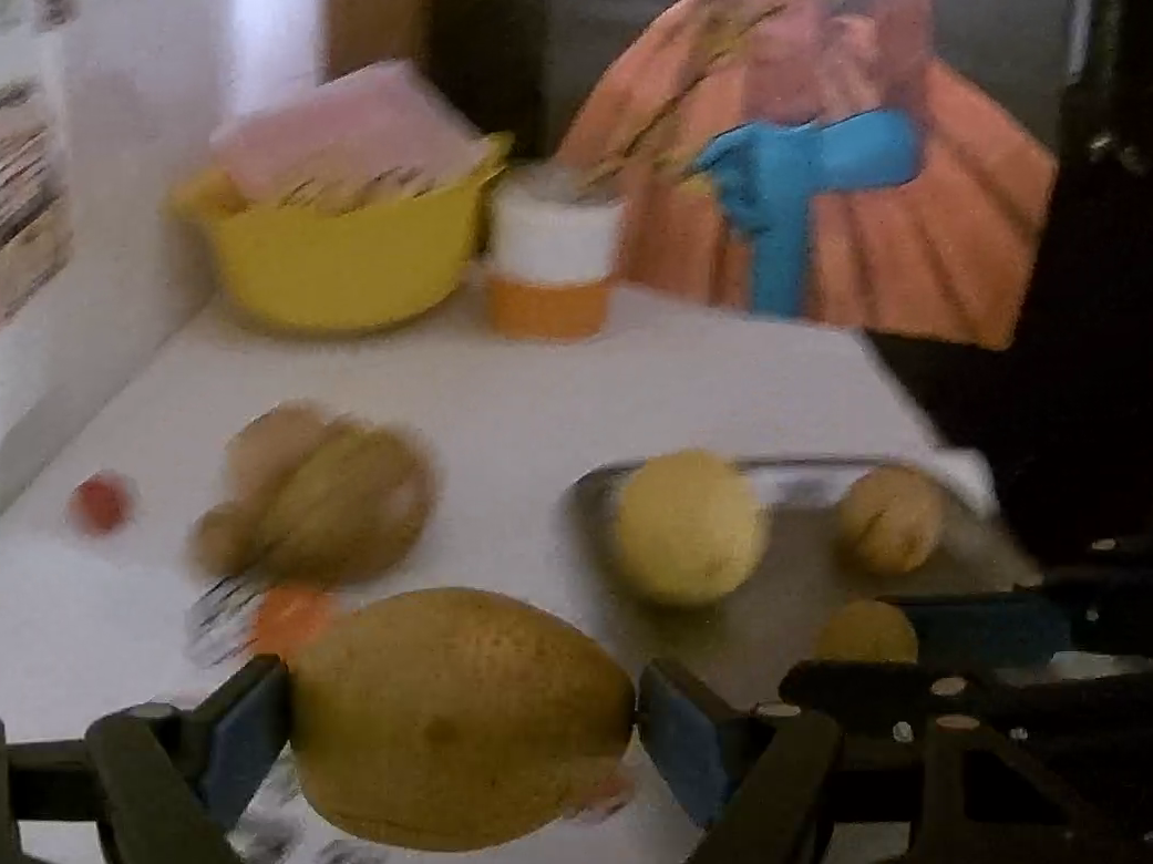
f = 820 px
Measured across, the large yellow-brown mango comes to 6.2 centimeters.
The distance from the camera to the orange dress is 78.4 centimeters.
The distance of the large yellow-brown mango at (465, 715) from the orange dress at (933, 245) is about 88.5 centimeters.
